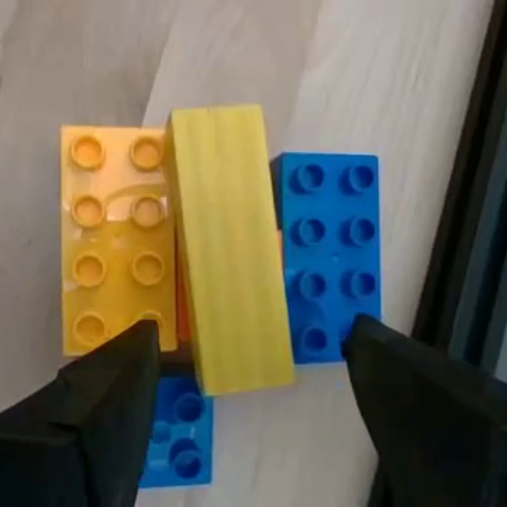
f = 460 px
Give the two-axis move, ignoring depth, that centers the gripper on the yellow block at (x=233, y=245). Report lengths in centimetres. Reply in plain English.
Jog 0.4 cm left and 1.8 cm up.
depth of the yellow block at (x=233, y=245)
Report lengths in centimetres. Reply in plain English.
Looks like 11.3 cm.
